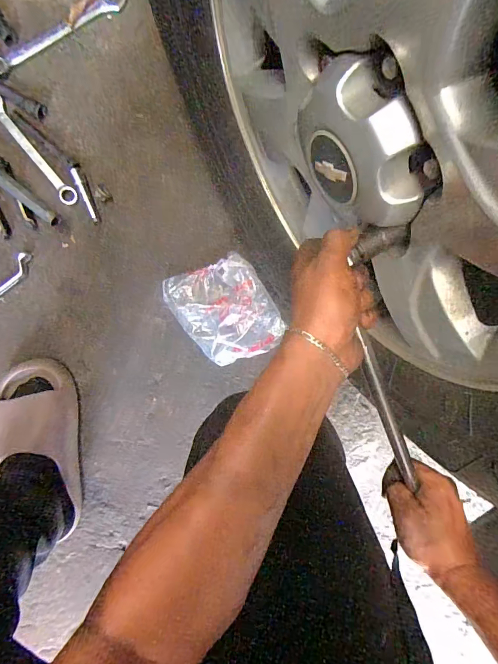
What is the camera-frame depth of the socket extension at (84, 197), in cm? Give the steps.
Edge pixels: (73, 166), (96, 222)
True size parallel to the image plane ~ 10.0 cm
Size in the image = sqrt((96 - 73)**2 + (222 - 166)**2) = 61 px
Focal length ~ 370 px
Depth = focal length * true size / size in the image = 370 * 10.0 / 61 = 60.7 cm
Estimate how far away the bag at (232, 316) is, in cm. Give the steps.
Edge pixels: (198, 268), (251, 358)
True size parallel to the image plane ~ 17.9 cm
Size in the image = sqrt((251 - 198)**2 + (358 - 268)**2) = 104 px
Depth = focal length * true size / size in the image = 370 * 17.9 / 104 = 63.7 cm
